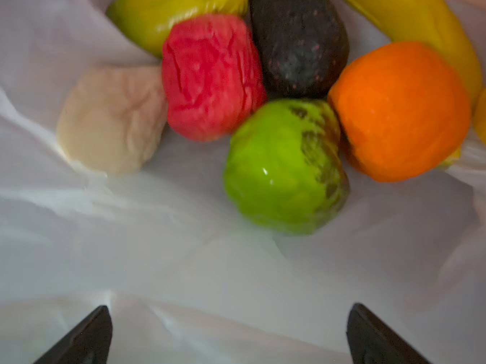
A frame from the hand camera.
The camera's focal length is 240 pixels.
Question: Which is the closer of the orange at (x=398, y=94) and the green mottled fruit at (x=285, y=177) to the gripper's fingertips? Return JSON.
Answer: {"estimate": "green mottled fruit"}

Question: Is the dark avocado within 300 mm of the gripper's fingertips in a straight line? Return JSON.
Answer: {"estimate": true}

